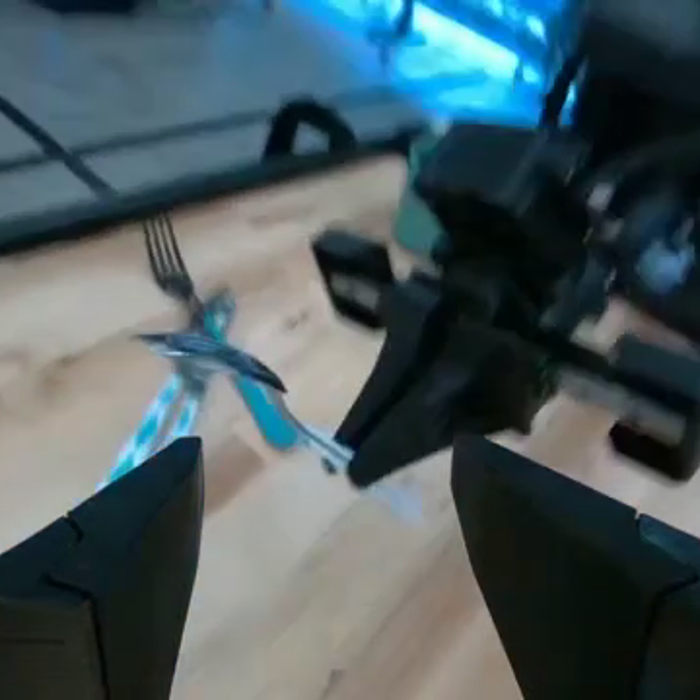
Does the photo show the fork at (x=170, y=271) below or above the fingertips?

above

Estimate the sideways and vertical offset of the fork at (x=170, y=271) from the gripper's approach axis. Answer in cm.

left by 8.6 cm and down by 4.4 cm

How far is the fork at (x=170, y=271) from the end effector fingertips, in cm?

37.1 cm

